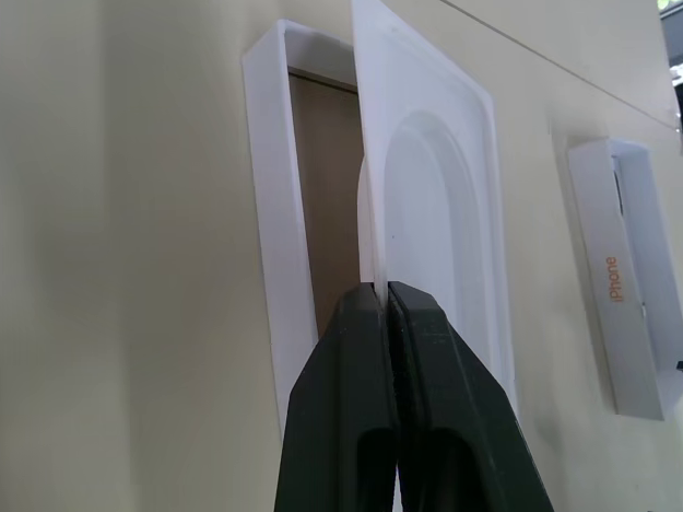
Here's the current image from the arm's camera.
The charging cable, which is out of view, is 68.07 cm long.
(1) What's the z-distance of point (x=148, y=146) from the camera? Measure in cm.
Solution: about 10.9 centimeters
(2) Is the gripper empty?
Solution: No, it isn't.
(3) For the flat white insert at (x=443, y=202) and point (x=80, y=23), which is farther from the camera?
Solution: the flat white insert at (x=443, y=202)
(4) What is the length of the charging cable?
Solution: 68.07 cm
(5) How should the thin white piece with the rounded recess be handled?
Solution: Hold it gently by its edge so that it doesn't bend or crack.
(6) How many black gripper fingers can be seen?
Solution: There are two black gripper fingers.
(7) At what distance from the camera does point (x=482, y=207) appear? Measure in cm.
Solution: about 18.5 centimeters
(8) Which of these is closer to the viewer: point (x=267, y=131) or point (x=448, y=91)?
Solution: point (x=267, y=131)
